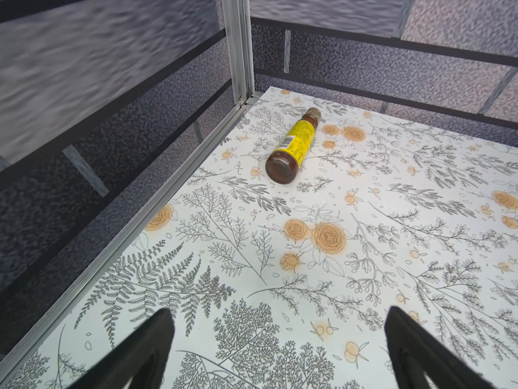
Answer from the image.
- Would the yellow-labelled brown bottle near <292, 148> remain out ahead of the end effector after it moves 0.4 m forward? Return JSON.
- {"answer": false}
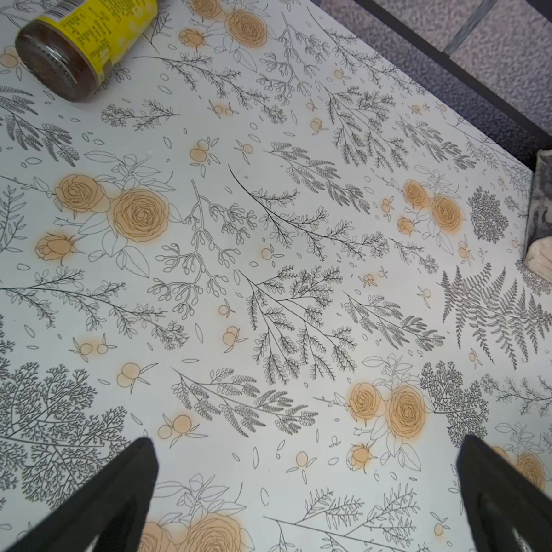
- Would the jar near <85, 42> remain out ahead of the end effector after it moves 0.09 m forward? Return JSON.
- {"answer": true}
